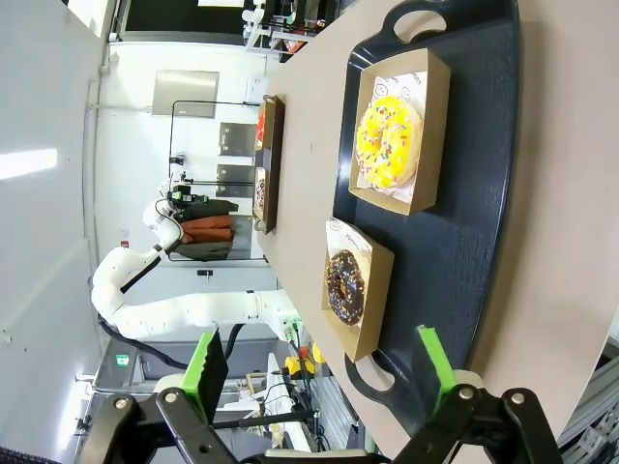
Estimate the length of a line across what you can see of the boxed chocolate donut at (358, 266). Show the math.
True size ≈ 15.6 cm
Opposite edges: (352, 360), (360, 231)
Size in the image = sqrt((360 - 352)^2 + (360 - 231)^2) = 129 px
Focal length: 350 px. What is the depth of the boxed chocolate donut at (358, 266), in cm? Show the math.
Distance = focal length * true size / size in the image = 350 * 15.6 / 129 = 42.3 cm
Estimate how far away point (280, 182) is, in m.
0.924
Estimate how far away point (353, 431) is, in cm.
79.1
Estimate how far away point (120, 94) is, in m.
3.736
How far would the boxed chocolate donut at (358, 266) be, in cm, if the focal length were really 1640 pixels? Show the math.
Distance = focal length * true size / size in the image = 1640 * 15.6 / 129 = 198.3 cm
